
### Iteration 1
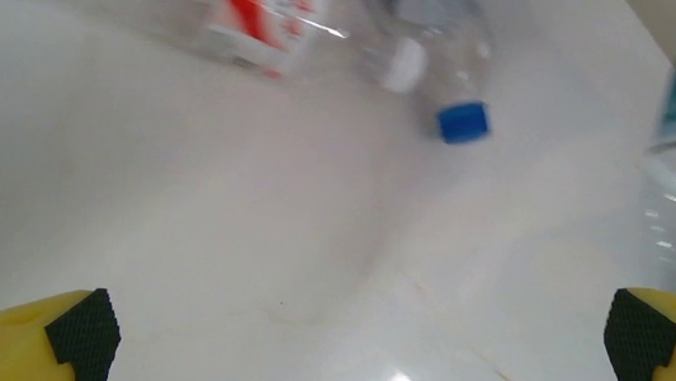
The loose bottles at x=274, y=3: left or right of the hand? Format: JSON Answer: {"value": "left"}

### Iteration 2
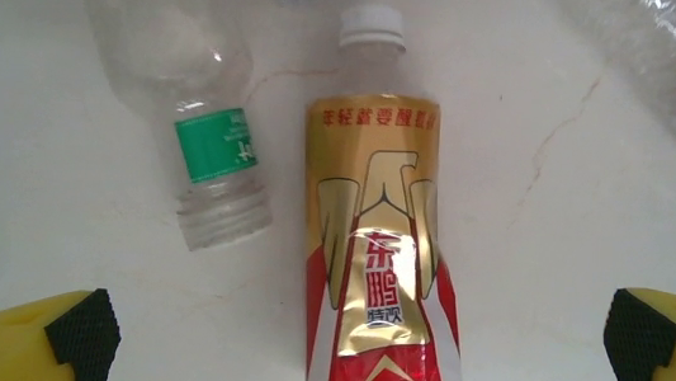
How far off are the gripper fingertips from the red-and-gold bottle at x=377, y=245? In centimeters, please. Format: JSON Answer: {"value_cm": 10.4}
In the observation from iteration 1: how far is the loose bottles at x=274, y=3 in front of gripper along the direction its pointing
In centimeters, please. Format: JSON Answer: {"value_cm": 16.0}
